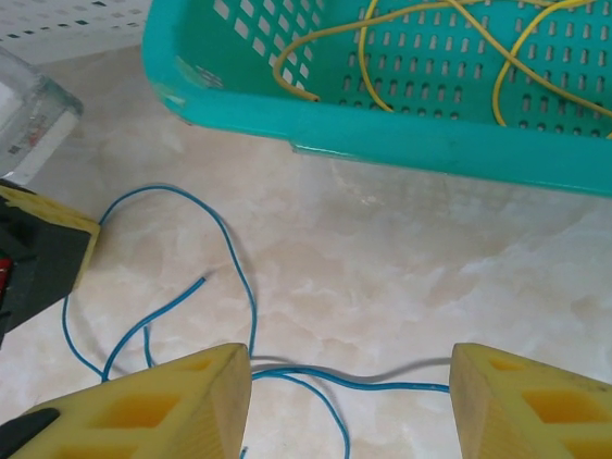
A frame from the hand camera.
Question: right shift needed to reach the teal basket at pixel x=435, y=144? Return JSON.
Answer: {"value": true}

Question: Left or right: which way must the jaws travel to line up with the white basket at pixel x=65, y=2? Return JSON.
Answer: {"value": "left"}

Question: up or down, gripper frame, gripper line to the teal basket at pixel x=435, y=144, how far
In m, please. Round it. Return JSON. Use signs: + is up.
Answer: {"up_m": 0.03}

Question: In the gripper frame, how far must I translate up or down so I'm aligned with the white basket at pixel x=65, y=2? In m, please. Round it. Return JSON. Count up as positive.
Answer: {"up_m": 0.07}

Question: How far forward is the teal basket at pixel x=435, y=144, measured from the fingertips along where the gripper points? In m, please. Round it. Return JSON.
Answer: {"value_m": 0.05}

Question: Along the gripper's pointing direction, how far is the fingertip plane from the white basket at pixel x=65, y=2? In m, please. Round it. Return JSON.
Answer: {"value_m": 0.16}

